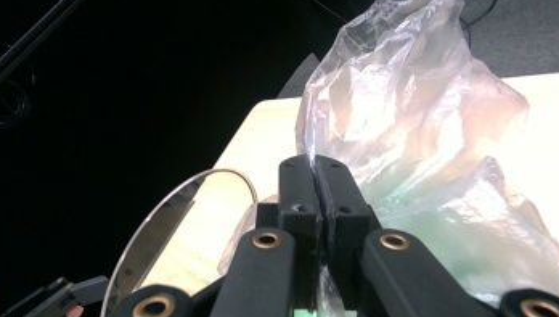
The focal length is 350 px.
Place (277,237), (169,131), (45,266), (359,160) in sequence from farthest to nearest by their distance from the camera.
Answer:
(169,131), (45,266), (359,160), (277,237)

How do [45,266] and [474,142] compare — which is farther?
[45,266]

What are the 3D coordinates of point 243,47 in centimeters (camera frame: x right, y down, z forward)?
(-14.3, -43.4, 136.2)

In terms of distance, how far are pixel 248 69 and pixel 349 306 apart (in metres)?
1.382

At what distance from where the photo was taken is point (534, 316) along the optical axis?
0.054 meters

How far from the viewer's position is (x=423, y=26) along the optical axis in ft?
0.527

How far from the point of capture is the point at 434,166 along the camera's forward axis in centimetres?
14.1

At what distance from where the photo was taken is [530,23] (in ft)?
4.276

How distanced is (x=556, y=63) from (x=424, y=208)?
1.354 m

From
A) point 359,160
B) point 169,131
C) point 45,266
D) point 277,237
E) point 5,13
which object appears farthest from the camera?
point 169,131

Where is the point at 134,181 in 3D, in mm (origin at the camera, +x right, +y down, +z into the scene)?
(-480, 74, 1142)

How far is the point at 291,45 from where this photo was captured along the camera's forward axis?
154.7 cm

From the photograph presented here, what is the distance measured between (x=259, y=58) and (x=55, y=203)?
35.21 inches

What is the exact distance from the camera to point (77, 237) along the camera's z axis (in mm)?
1049

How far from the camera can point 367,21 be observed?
17.2cm

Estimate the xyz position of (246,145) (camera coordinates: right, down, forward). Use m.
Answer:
(-0.060, -0.023, 0.627)

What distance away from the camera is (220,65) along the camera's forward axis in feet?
4.283

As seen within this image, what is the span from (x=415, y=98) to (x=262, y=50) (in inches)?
53.38

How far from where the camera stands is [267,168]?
0.546 metres

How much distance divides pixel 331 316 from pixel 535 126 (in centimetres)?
34.3

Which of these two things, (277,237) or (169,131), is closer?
(277,237)

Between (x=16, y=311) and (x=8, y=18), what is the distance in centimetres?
85.7

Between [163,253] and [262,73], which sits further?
[262,73]
